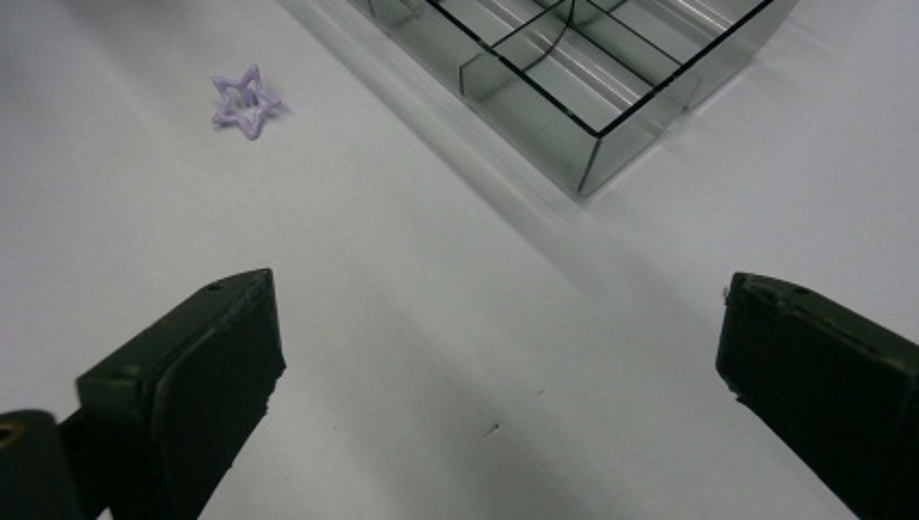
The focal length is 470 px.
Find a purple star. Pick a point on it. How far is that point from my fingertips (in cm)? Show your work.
Where the fingertips would meet: at (495, 286), depth ≈ 11.2 cm
Purple star: at (256, 96), depth ≈ 20.3 cm
Forward = object depth - fingertip depth = 20.3 - 11.2 = 9.1 cm
Right of the fingertips ≈ -9.6 cm
Down from the fingertips ≈ -7.7 cm
Distance = √(forward² + right² + down²) = √(9.1² + (-9.6)² + (-7.7)²) = 15.3 cm
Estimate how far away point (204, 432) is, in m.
0.065
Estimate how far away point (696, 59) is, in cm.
14.6
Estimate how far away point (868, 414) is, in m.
0.064
